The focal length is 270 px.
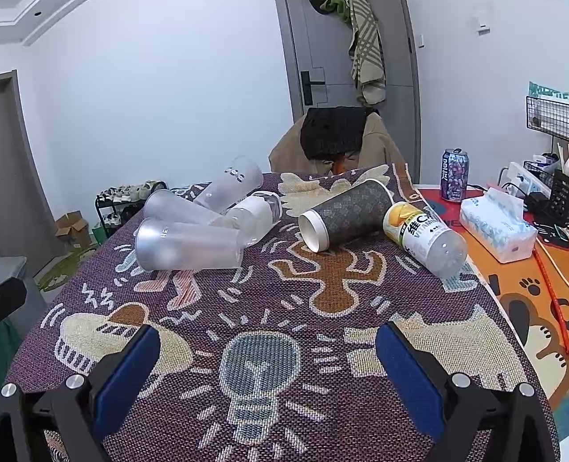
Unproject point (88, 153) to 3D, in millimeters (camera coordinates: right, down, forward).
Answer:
(-1711, -723, 1884)

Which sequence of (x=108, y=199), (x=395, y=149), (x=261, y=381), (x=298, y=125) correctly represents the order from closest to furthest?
(x=261, y=381) → (x=395, y=149) → (x=298, y=125) → (x=108, y=199)

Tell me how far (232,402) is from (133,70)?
2.23 m

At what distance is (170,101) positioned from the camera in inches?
67.13

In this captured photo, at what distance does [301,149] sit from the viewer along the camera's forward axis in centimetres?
115.9

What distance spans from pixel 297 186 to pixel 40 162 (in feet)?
9.42

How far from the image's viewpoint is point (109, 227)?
1999 mm

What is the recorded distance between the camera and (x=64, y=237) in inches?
83.41

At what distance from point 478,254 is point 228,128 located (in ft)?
5.84

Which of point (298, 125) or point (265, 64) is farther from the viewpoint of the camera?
point (265, 64)

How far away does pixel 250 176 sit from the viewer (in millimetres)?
590

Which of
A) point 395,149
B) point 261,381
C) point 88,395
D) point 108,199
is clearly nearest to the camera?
point 88,395

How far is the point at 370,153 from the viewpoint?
938 millimetres

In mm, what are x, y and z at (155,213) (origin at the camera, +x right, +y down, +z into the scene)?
(-254, -37, 498)

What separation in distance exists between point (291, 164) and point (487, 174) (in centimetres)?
93.1

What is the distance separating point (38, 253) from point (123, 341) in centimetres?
288.7

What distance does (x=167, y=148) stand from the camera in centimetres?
187.7

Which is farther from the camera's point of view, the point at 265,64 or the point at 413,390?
the point at 265,64

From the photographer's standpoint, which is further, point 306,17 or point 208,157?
point 208,157

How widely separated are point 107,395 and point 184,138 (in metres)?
2.05

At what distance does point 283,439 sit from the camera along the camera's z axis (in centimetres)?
17.1

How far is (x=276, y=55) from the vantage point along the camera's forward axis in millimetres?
1546

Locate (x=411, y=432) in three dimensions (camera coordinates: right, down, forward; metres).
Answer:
(0.107, 0.160, 0.158)
